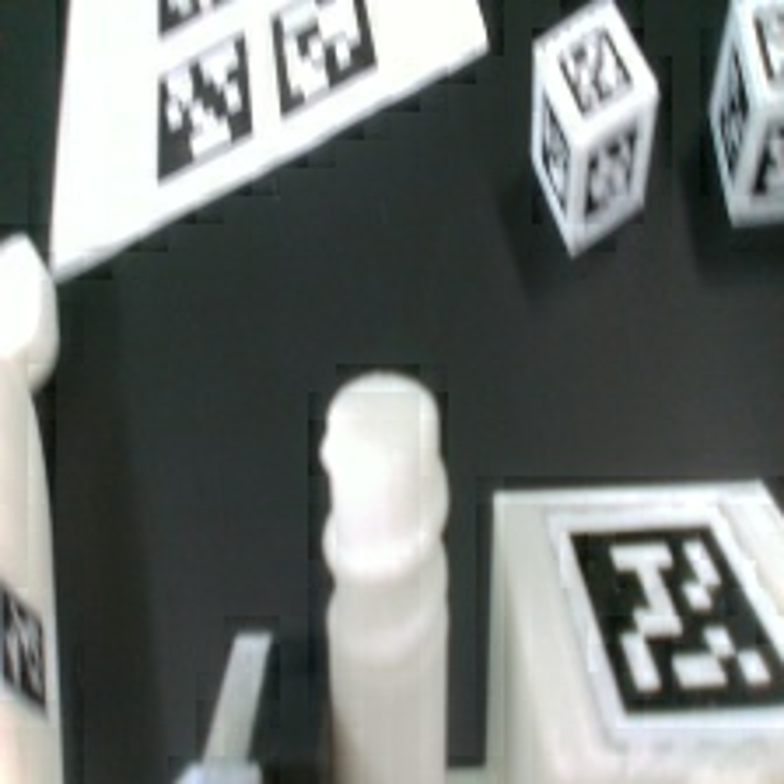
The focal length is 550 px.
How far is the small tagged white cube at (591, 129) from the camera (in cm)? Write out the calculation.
Actual span ≈ 4.0 cm
Edge pixels: (533, 129), (652, 129)
Apparent span = 652 − 533 = 119 px
Distance = focal length × actual span / apparent span = 550 × 4.0 / 119 = 18.5 cm
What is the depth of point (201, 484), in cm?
20.4
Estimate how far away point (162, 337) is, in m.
0.228
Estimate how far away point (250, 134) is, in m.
0.252
